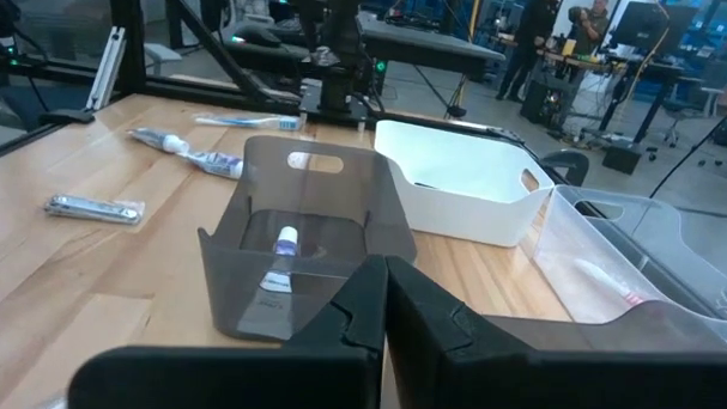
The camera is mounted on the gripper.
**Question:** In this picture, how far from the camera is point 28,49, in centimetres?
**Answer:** 67.7 centimetres

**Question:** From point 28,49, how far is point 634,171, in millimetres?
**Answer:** 4620 millimetres

